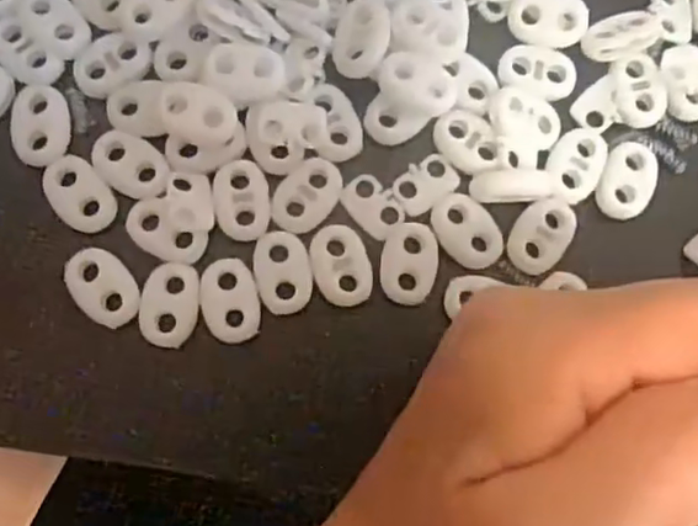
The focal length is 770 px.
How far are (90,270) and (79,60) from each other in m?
0.059

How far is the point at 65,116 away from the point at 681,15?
18.0 centimetres

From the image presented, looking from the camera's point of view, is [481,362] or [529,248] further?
[529,248]

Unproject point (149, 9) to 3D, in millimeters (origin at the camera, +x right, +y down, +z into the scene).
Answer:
(-54, -69, 211)

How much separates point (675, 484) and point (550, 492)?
0.80 inches

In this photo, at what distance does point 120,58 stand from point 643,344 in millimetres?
156

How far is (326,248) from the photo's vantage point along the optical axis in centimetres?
21.2

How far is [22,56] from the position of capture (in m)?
0.214

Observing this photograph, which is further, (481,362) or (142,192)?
(142,192)

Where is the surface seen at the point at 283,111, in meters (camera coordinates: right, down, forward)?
(-0.018, -0.042, 0.213)

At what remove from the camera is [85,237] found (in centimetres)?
20.8

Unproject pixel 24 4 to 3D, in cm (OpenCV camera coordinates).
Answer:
(-9.1, -7.2, 21.6)

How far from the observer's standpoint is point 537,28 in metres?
0.224

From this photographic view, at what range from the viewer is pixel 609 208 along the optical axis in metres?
0.218

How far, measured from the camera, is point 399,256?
8.35 inches

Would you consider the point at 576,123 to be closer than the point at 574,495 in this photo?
No

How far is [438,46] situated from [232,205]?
72mm

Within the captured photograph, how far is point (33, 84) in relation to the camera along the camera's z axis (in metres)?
0.213

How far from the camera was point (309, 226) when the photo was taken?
0.695 ft

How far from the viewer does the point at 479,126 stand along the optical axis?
21.8 centimetres
